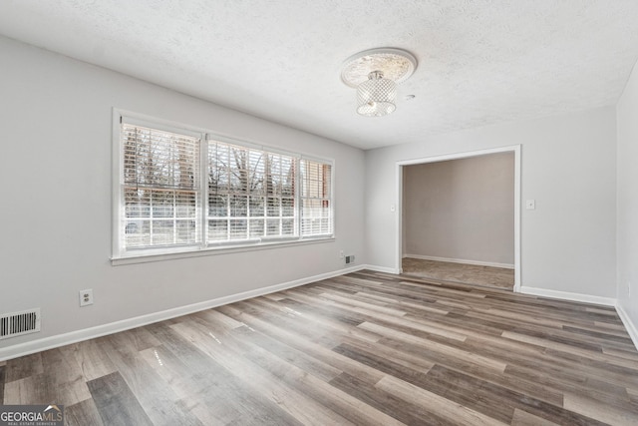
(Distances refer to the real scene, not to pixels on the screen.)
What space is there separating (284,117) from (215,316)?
8.69 feet

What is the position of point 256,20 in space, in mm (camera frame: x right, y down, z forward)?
(-436, -1347, 1981)

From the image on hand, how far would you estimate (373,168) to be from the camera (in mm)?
5688

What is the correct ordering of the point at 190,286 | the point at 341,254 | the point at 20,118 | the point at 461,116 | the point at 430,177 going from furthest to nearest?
the point at 430,177 > the point at 341,254 > the point at 461,116 > the point at 190,286 > the point at 20,118

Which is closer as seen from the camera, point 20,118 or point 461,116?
point 20,118

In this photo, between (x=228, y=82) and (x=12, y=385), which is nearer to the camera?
(x=12, y=385)

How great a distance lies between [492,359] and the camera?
7.14 feet

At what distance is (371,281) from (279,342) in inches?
99.7

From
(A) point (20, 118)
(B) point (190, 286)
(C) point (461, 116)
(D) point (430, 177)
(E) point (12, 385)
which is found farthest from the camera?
(D) point (430, 177)

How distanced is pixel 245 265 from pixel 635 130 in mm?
4226

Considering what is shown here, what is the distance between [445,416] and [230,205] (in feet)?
9.73

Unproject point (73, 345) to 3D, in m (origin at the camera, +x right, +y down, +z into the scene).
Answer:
(-2.07, 1.12, 2.38)

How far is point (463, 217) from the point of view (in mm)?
6621

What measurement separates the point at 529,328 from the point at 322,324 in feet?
6.66

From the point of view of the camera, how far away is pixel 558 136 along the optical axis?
378 cm

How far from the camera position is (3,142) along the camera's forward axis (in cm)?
216

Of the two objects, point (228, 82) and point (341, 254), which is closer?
point (228, 82)

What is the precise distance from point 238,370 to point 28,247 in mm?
1949

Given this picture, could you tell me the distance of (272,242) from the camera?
13.3ft

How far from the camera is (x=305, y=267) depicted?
15.0 ft

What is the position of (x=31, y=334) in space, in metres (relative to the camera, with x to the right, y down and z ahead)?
(-2.30, 0.97, 2.26)

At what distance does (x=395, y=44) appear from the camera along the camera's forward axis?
7.30ft

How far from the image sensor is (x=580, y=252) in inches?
142
